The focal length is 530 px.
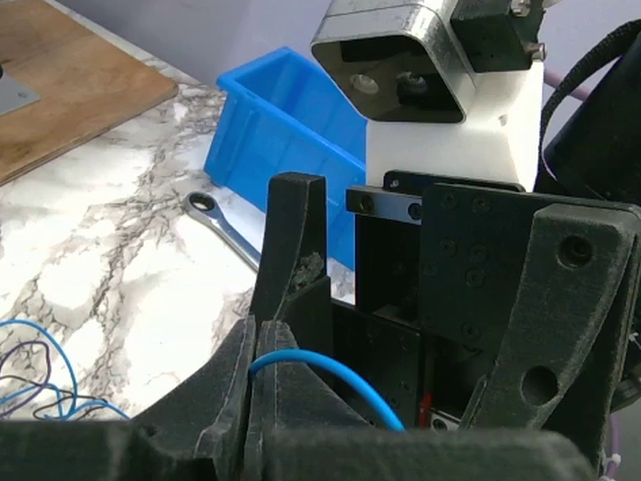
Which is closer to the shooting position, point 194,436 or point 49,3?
point 194,436

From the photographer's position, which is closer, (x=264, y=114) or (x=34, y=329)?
(x=34, y=329)

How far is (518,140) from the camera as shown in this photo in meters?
0.159

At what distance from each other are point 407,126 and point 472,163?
0.025 m

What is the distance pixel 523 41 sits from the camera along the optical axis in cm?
14.4

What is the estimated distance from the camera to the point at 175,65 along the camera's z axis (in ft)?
2.428

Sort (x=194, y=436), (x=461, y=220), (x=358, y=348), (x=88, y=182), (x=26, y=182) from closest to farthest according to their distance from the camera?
1. (x=194, y=436)
2. (x=461, y=220)
3. (x=358, y=348)
4. (x=26, y=182)
5. (x=88, y=182)

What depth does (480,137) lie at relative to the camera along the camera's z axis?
0.162 metres

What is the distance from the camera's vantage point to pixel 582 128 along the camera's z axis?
199 mm

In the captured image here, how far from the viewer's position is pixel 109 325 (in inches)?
15.26

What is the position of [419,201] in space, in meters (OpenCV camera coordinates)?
(0.032, -0.013, 0.176)

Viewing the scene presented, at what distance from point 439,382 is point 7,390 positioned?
28.1cm

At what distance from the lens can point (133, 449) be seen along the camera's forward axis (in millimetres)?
33

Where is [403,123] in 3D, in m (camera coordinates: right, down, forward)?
(0.027, -0.038, 0.178)

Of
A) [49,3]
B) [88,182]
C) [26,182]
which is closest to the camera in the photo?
[26,182]

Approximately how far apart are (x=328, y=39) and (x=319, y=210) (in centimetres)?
5.6

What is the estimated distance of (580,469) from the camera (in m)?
0.033

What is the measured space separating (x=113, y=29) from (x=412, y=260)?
69.9 centimetres

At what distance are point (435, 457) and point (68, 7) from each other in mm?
858

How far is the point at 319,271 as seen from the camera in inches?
7.39

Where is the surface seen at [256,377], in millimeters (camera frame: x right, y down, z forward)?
(-12, 26, 99)

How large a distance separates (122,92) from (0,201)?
0.220 metres

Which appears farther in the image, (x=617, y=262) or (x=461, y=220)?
(x=461, y=220)
